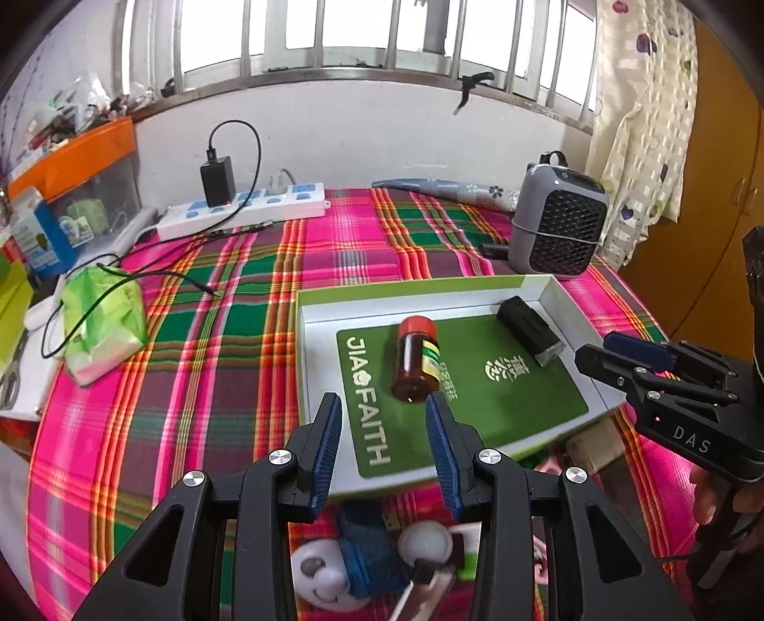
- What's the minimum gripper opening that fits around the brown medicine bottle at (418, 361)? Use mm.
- About 27 millimetres
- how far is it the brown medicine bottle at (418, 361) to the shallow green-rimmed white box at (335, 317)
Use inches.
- About 3.5 inches
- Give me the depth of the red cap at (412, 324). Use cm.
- About 19.8 centimetres
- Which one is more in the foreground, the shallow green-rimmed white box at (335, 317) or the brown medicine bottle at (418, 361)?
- The brown medicine bottle
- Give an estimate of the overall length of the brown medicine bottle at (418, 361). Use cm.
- About 5.8 centimetres
